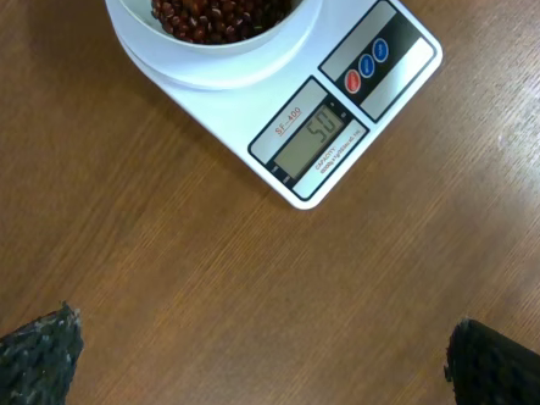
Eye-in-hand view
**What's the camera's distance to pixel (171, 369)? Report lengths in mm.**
Approximately 288 millimeters.

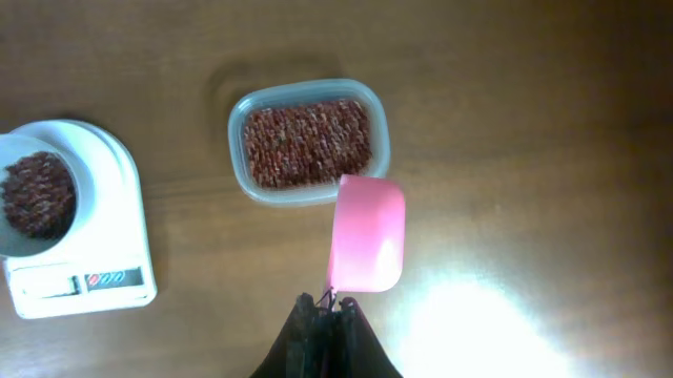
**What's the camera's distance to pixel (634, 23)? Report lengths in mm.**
Approximately 442 millimeters.

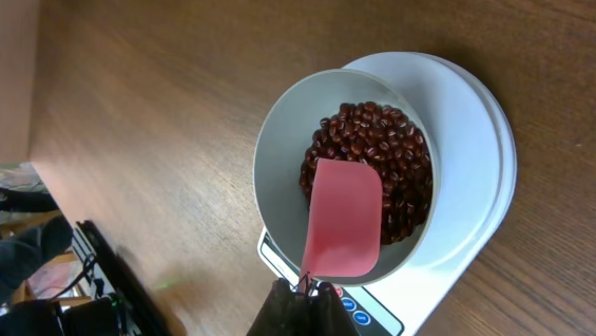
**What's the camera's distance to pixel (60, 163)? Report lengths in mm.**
Approximately 697 millimeters.

